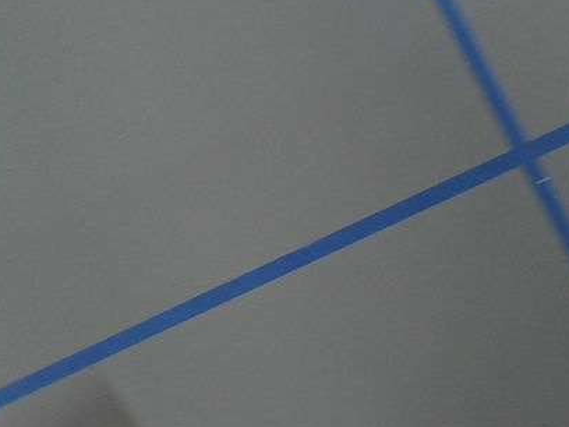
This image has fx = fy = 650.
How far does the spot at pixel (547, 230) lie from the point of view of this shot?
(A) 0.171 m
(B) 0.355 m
(B)
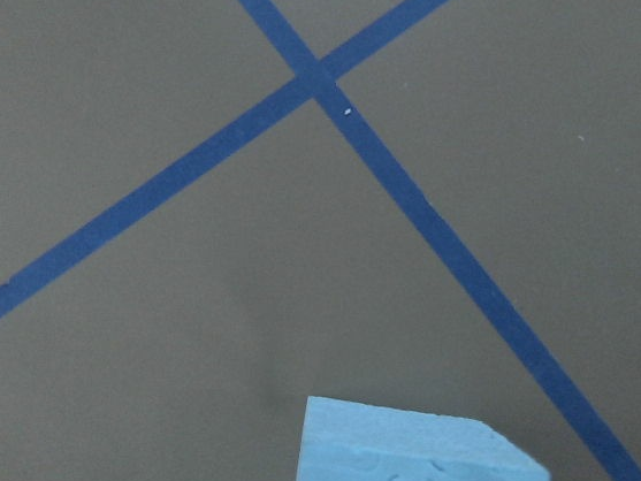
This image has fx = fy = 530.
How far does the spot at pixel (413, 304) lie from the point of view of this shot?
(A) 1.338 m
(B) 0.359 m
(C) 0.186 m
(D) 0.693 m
(C)
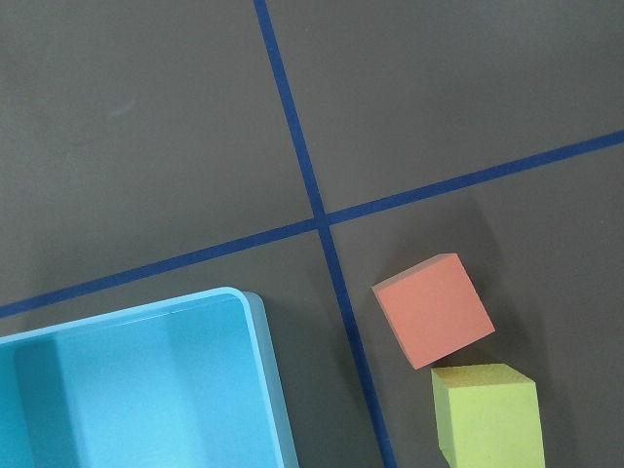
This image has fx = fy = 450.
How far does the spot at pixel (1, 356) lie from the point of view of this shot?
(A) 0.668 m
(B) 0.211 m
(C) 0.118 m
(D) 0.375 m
(D)
